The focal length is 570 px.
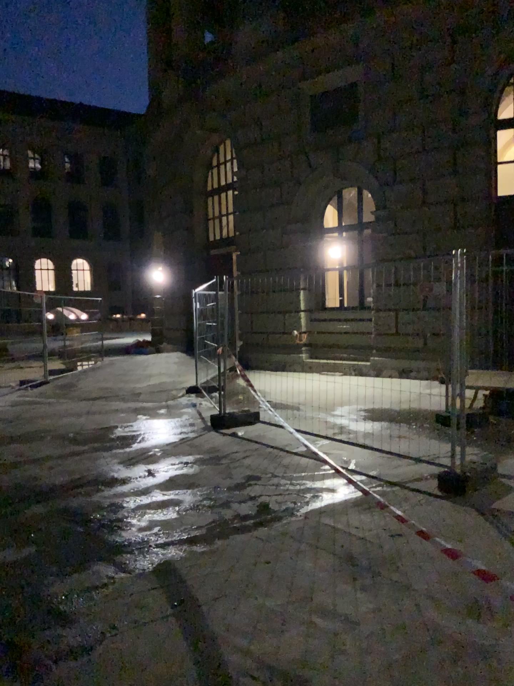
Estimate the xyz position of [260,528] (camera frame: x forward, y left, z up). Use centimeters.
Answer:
(387, -3, -131)

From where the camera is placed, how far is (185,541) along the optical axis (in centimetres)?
364

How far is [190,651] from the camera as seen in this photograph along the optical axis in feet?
8.10

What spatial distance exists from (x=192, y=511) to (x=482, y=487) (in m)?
2.28

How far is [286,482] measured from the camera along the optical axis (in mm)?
4859

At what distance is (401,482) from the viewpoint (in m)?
4.75

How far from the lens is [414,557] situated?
3377mm

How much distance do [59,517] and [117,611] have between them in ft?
4.87

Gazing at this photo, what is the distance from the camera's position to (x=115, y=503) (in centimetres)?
434

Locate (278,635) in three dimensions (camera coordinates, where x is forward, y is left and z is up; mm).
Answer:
(2566, -101, -1346)

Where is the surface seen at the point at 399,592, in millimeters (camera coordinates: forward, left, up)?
(2939, -737, -1321)

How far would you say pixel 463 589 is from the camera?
9.69 ft

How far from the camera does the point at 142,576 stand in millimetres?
3160

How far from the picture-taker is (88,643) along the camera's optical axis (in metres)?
2.53
